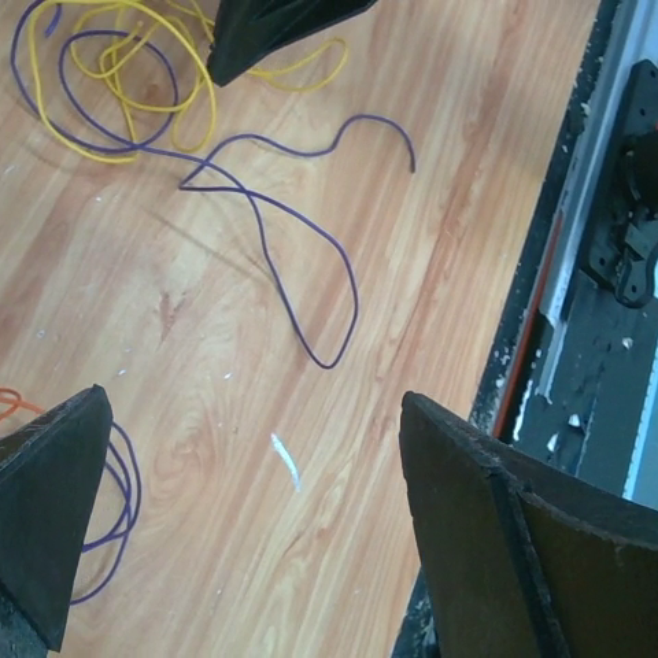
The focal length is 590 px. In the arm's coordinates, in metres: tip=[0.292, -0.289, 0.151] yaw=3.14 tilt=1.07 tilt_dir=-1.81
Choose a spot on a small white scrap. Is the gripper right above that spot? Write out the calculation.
Small white scrap: at (277, 442)
Going straight down, the gripper lands at: (129, 406)
Offset right in the picture ≈ 0.080 m
Offset up in the picture ≈ -0.018 m
Picture right, in the arm's axes = (cos(yaw), sin(yaw)) = (cos(3.14), sin(3.14)) = (-1.000, 0.002)
Picture up, in the arm's axes = (-sin(yaw), cos(yaw)) = (-0.002, -1.000)
Move = offset right × picture right + offset up × picture up = 0.080 × (-1.000, 0.002) + (-0.018) × (-0.002, -1.000) = (-0.080, 0.018) m
Target = tip + move = (0.292, -0.289) + (-0.080, 0.018) = (0.212, -0.271) m
Length of the move = √((-0.080)² + 0.018²) = 0.082 m
Lined up (within 0.02 m)? 0.082 ≥ 0.02, so no
